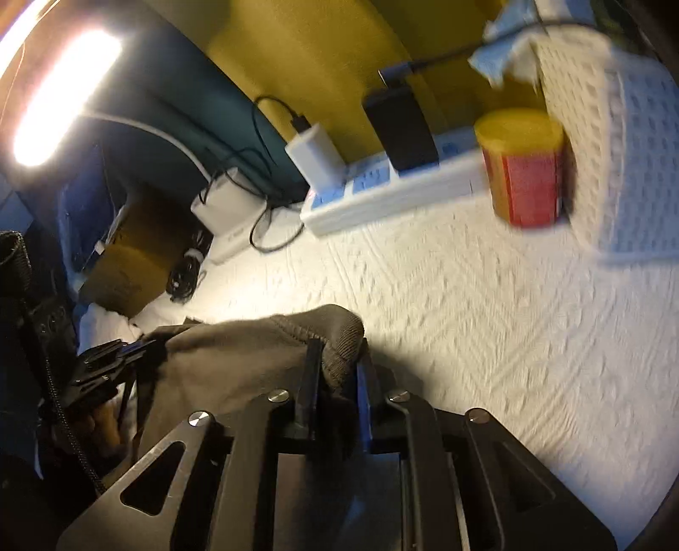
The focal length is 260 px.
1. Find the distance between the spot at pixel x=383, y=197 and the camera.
Depth: 17.6 centimetres.
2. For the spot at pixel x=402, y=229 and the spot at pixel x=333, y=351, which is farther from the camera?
The spot at pixel x=402, y=229 sits farther back.
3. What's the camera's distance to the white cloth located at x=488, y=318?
About 11.4 centimetres.
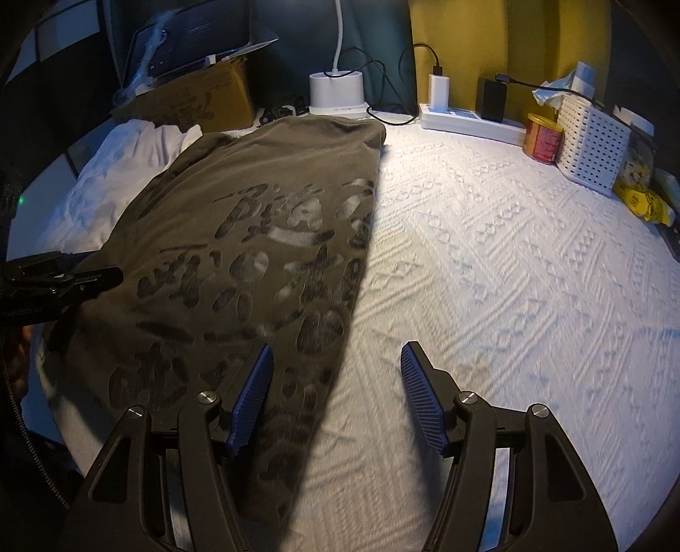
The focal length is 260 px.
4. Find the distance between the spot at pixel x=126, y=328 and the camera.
Depth: 13.3 centimetres.
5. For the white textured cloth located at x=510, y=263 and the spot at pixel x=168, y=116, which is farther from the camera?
The spot at pixel x=168, y=116 sits farther back.
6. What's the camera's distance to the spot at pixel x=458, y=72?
About 26.8 centimetres.
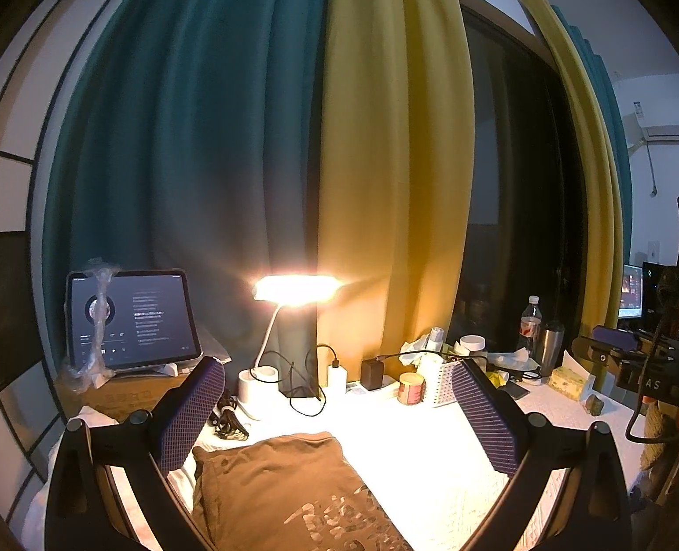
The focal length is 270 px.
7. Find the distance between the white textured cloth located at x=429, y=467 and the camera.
Depth: 34.0 centimetres.
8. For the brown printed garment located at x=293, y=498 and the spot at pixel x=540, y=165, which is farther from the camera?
The spot at pixel x=540, y=165 sits farther back.
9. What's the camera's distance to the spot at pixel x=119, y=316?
About 31.7 centimetres.
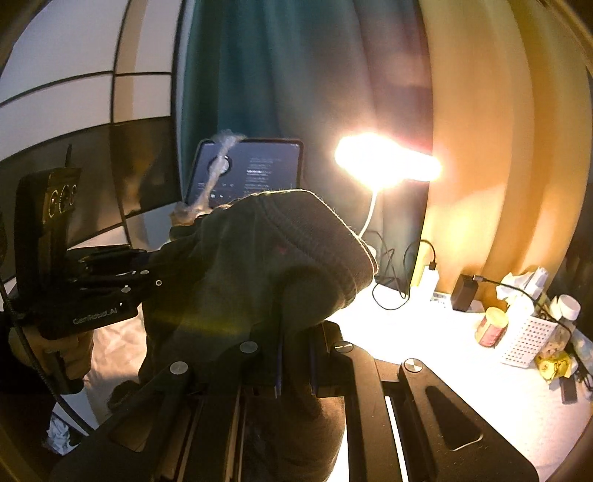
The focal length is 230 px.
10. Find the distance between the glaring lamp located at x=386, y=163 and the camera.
Depth: 26.3 centimetres.
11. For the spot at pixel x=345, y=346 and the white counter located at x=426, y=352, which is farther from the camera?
The white counter located at x=426, y=352 sits farther back.
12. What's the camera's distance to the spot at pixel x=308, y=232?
About 9.3 centimetres.
